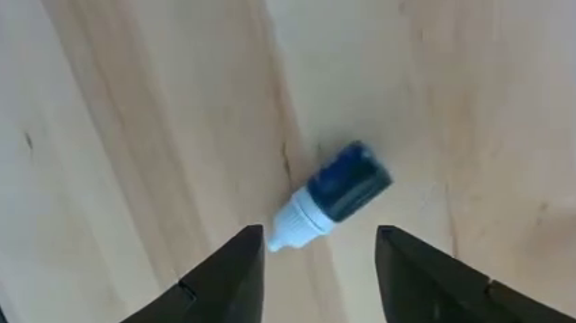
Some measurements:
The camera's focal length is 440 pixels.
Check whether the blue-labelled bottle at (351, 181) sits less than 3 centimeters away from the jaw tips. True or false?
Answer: False
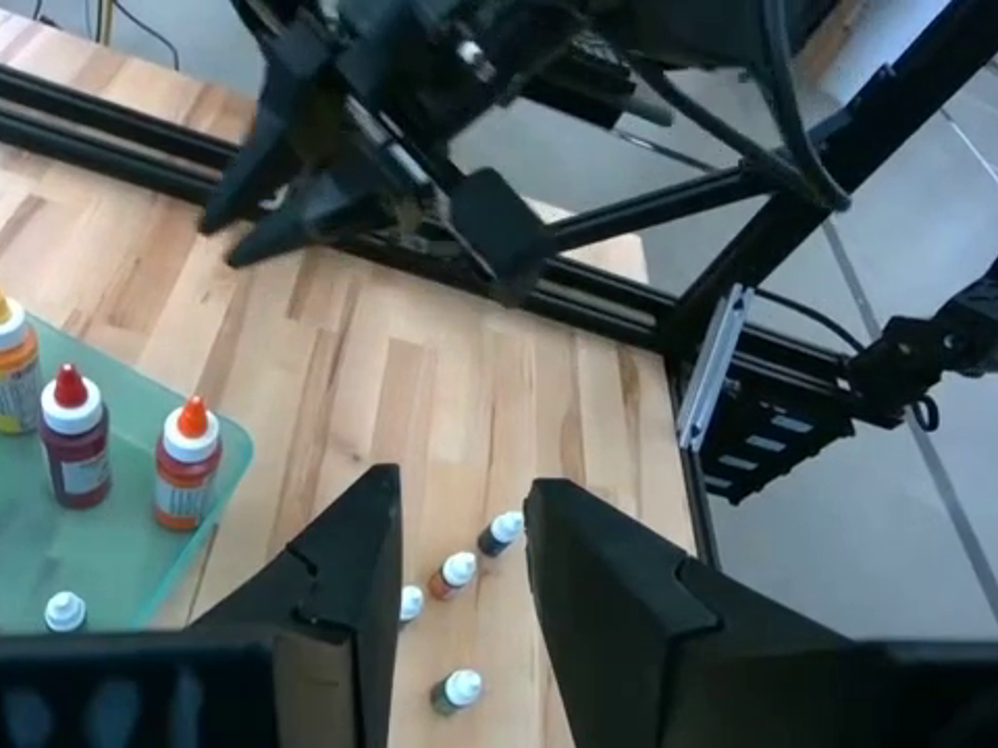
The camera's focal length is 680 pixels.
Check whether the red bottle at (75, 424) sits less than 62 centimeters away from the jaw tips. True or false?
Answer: True
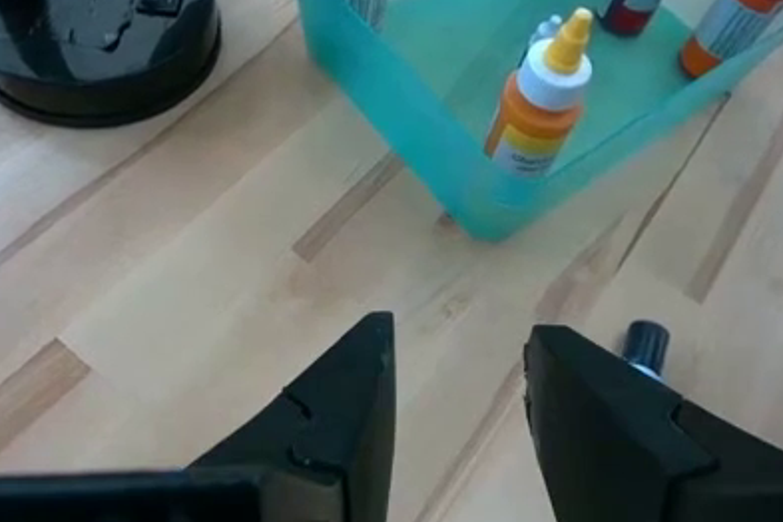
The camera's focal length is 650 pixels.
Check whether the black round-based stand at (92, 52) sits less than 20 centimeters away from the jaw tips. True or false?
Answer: False
